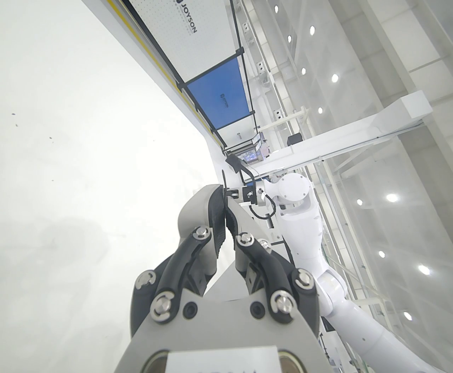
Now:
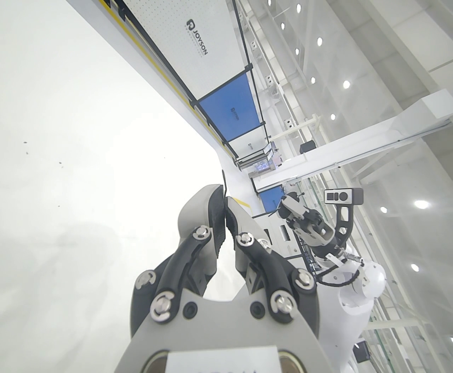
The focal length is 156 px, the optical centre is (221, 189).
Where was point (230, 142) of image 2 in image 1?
[218, 130]
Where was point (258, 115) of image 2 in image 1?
[248, 104]
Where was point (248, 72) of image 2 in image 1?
[239, 56]
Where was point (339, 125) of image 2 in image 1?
[326, 119]
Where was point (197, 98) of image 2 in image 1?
[185, 80]
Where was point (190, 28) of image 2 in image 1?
[178, 1]
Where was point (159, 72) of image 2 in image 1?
[144, 49]
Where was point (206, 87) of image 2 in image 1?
[195, 69]
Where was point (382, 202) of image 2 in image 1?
[359, 195]
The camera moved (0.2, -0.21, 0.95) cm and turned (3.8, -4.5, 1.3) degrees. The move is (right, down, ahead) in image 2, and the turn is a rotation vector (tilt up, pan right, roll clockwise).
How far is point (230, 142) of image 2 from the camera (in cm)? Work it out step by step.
Same point in image 1: (218, 130)
Lens distortion: small
Without the rotation = (218, 130) rotated by (-3.8, 4.5, -1.3) degrees = (229, 141)
Parallax in x = 229 - 230 = -1 px, too small to triangulate
Estimated depth ~ 264.9 cm
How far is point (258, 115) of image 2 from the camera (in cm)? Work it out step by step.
Same point in image 1: (248, 104)
Lens distortion: small
Without the rotation = (248, 104) rotated by (-3.8, 4.5, -1.3) degrees = (258, 115)
Parallax in x = 258 - 258 = 0 px, too small to triangulate
Estimated depth ~ 222.0 cm
